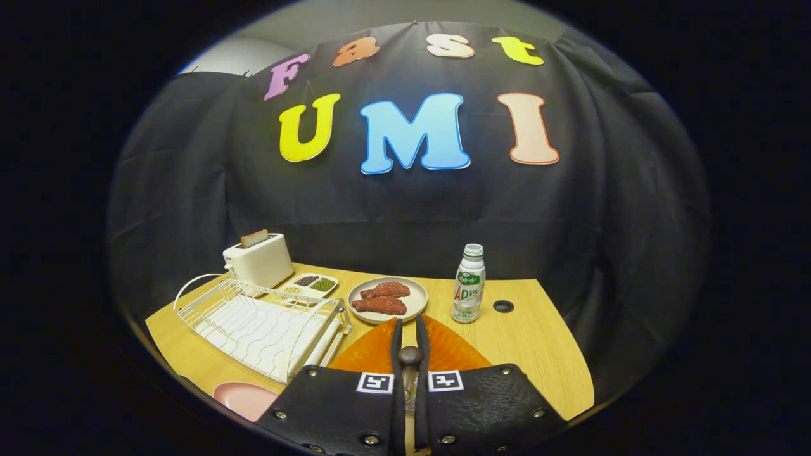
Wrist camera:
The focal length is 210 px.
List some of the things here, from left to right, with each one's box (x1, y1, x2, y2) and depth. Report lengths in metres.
- white toaster: [223, 234, 294, 288], 0.531 m
- bread slice: [241, 229, 269, 248], 0.507 m
- white divided tray: [276, 273, 338, 298], 0.551 m
- colorful letter: [279, 93, 340, 162], 0.674 m
- round plate: [347, 277, 428, 324], 0.499 m
- brown meat piece: [352, 296, 407, 315], 0.471 m
- colorful letter: [360, 93, 470, 174], 0.554 m
- brown meat piece: [360, 281, 410, 300], 0.548 m
- white bottle: [451, 244, 485, 323], 0.378 m
- colorful letter: [497, 93, 559, 165], 0.502 m

